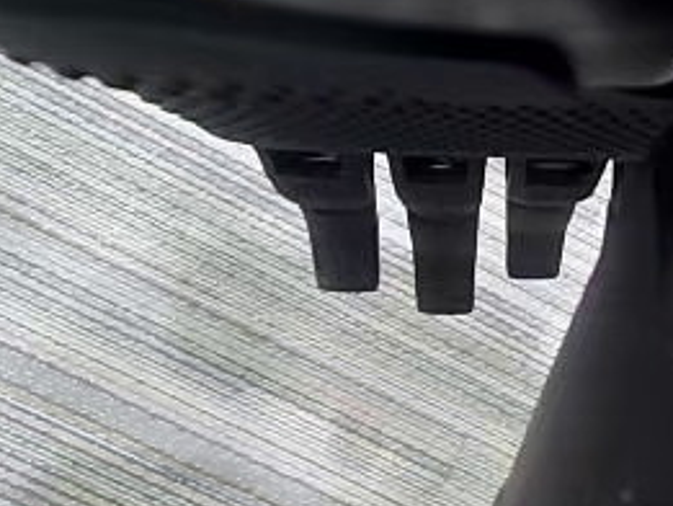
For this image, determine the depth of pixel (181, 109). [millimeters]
Roughly 86 mm from the viewpoint.

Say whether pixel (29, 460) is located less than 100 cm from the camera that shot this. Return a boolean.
True

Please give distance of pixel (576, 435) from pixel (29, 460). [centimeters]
About 51.4 cm, straight-line.

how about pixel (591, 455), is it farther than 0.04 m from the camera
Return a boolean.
True

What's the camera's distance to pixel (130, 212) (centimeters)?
58.5 cm or so.

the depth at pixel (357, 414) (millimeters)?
Its depth is about 549 mm.

